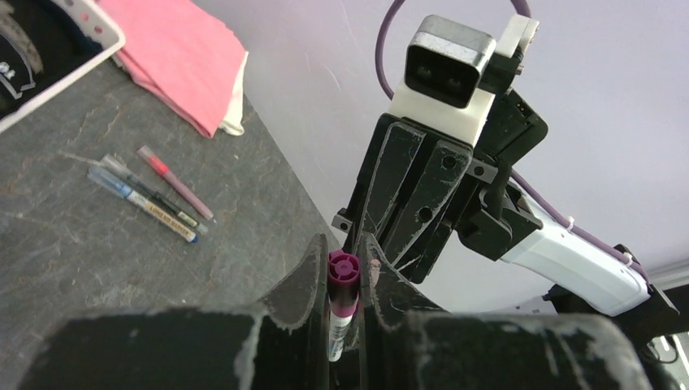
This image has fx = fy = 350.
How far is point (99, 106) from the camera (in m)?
0.39
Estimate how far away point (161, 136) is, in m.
0.46
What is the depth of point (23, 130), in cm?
31.6
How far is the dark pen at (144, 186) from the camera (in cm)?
38.6
